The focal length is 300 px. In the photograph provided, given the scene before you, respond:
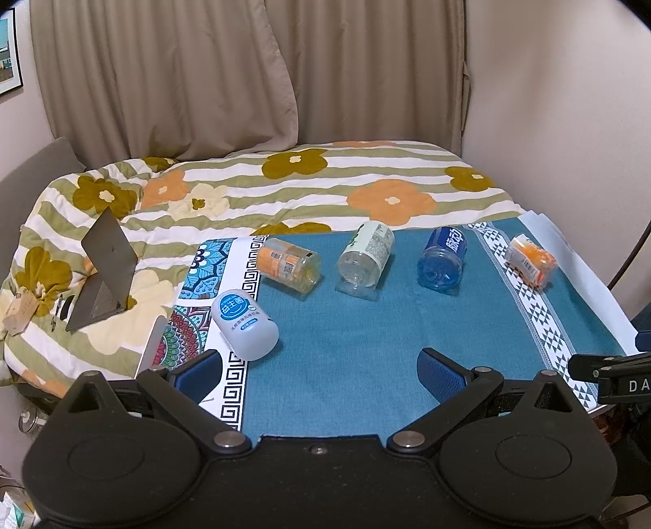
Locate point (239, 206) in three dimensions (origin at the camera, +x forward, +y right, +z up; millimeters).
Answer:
(1000, -276, 265)

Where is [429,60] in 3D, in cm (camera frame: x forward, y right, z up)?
(107.3, 51.3, 104.4)

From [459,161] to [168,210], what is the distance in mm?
1193

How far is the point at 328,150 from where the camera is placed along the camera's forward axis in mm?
1181

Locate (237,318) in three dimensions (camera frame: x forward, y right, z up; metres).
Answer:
(0.328, -0.091, -0.040)

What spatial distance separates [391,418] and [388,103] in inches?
55.56

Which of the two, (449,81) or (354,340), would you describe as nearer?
(354,340)

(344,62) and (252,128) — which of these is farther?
(252,128)

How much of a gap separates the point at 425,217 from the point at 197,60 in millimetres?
1190

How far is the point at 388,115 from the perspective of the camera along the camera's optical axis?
4.251ft

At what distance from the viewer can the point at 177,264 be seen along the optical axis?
781 millimetres

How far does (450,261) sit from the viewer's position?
0.384 meters

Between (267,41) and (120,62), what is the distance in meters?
0.747

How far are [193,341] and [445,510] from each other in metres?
0.390

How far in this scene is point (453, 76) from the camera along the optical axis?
1.074 m

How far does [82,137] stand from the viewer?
3.686ft

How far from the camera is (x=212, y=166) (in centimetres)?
118.9

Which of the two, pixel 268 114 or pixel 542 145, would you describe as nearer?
pixel 542 145

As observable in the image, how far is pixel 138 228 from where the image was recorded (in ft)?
3.098

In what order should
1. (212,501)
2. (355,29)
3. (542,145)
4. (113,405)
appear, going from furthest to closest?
(355,29) → (542,145) → (113,405) → (212,501)

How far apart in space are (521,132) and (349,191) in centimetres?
70.4

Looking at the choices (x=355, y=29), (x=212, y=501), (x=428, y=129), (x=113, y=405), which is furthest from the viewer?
(x=428, y=129)

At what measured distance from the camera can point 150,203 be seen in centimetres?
108.6
